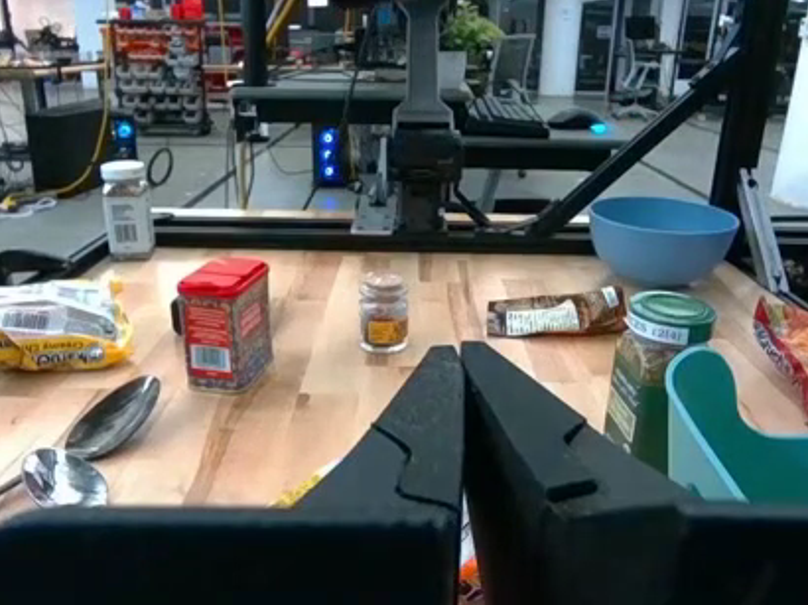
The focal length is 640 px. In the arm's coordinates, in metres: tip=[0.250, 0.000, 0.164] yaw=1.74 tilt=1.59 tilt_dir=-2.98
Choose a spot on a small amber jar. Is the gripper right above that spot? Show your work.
Small amber jar: at (383, 290)
Spot straight below the gripper: below the image
Gap right in the image ≈ -0.019 m
Gap up in the image ≈ 0.377 m
Image right, in the arm's axes = (cos(yaw), sin(yaw)) = (cos(1.74), sin(1.74)) = (-0.168, 0.986)
Image up, in the arm's axes = (-sin(yaw), cos(yaw)) = (-0.986, -0.168)
Move = gap right * image right + gap up * image up = -0.019 * (-0.168, 0.986) + 0.377 * (-0.986, -0.168) = (-0.369, -0.082) m
New position = tip + move = (0.250, 0.000) + (-0.369, -0.082) = (-0.119, -0.082) m
Distance to move = sqrt((-0.369)^2 + (-0.082)^2) = 0.378 m
Lined up (within 0.02 m)? 0.378 >= 0.02, so no
